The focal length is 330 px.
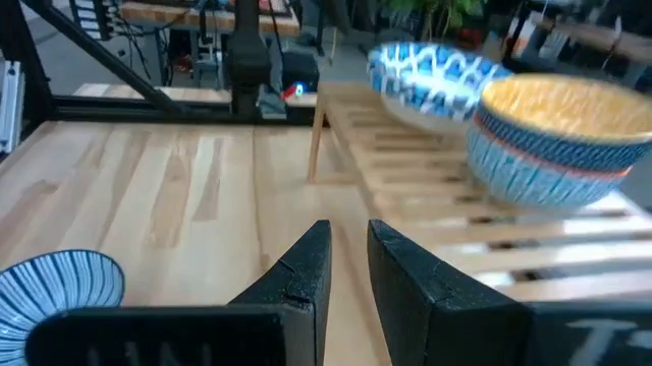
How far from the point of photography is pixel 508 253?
255mm

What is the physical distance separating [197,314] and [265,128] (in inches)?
27.08

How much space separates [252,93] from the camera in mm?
665

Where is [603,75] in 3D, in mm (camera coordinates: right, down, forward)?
(2771, -1055, 3221)

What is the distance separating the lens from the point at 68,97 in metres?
0.651

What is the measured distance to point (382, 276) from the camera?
0.293ft

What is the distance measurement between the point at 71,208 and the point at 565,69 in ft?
14.698

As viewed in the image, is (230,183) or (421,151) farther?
(230,183)

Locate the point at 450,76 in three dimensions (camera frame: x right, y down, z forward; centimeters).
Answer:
(17.5, -14.5, 44.9)

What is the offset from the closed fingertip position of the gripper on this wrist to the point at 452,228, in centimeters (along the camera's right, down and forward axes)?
(9.6, 1.8, 15.9)

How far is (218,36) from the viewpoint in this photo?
5.615 feet

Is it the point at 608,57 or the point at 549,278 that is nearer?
the point at 549,278

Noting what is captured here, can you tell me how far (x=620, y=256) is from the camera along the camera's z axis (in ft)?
0.854

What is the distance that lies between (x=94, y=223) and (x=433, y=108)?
436 millimetres

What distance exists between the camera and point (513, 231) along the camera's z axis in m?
0.265

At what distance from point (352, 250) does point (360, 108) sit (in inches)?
7.42

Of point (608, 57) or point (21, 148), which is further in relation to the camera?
point (608, 57)

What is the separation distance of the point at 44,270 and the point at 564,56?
462.8 cm

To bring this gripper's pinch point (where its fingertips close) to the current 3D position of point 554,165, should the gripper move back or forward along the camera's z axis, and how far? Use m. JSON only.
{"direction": "forward", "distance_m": 0.109}

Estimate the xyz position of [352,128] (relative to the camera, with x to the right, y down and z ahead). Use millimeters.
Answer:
(34, -60, 367)

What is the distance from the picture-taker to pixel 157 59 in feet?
5.545

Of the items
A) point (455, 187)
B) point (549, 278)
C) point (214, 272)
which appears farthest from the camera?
point (214, 272)

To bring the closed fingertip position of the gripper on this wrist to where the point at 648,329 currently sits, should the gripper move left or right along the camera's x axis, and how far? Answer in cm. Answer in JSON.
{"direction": "right", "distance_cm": 2.5}

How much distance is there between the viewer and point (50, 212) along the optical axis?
0.430m

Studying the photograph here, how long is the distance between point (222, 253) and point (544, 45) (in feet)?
15.357

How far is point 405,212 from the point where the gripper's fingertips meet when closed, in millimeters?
166

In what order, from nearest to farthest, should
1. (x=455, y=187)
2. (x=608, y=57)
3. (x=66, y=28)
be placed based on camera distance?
(x=455, y=187), (x=66, y=28), (x=608, y=57)
